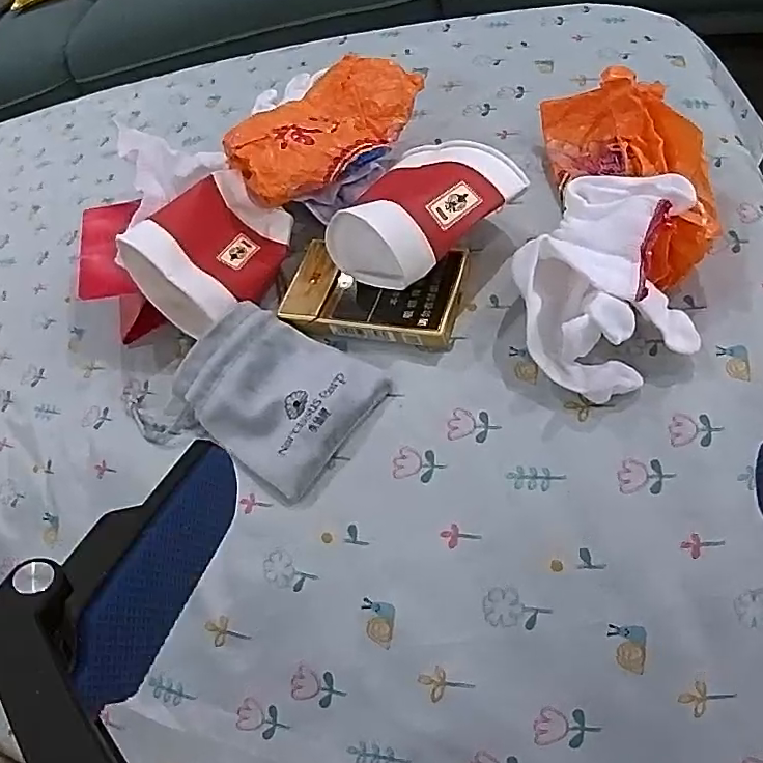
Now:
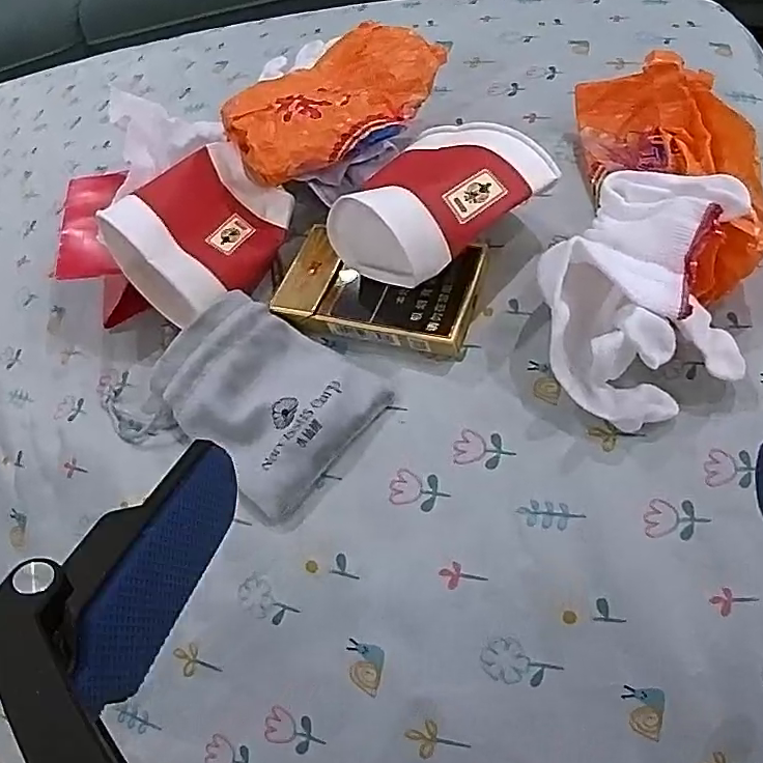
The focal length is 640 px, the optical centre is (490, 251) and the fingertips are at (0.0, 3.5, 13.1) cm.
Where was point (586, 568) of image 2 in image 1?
[569, 523]
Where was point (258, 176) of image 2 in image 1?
[261, 199]
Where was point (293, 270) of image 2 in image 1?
[296, 281]
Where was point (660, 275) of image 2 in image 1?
[620, 264]
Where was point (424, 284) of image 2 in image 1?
[413, 286]
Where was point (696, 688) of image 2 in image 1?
[674, 624]
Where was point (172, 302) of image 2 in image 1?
[189, 314]
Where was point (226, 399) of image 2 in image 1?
[243, 396]
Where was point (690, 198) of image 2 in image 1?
[644, 196]
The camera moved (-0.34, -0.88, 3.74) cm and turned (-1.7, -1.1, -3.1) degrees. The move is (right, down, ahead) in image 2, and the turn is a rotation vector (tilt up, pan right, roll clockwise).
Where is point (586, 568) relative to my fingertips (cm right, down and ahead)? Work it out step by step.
Match in image 1: (569, 523)
Lens distortion: too large to triangulate
Depth by eye ~ 20.5 cm
Right of the camera ~ 3.4 cm
Down from the camera ~ 11.2 cm
Offset = (right, down, depth) - fingertips = (3.4, 11.2, 20.5) - (0.0, 3.5, 13.1) = (3.4, 7.7, 7.4) cm
Between the fingers? no
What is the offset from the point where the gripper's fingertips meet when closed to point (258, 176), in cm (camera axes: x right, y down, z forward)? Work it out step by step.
Match in image 1: (261, 199)
Lens distortion: small
With the camera's turn undone = (261, 199) rotated by (1.7, 1.1, 3.1) degrees = (278, 168)
Shift in x = 278 - 258 = 20 px
Pixels from centre = 278 - 490 = -212 px
Depth = (focal length * move right - pixels from centre * move ahead) / shift = (640 * (-0.34) - (-212) * 3.74) / 20 = (-217.6 - (-792.88)) / 20 = 575.28 / 20 = 28.8 cm
Right of the camera ~ -11.0 cm
Down from the camera ~ -3.6 cm
Offset = (right, down, depth) - fingertips = (-11.0, -3.6, 28.8) - (0.0, 3.5, 13.1) = (-11.0, -7.1, 15.7) cm
Between the fingers? no
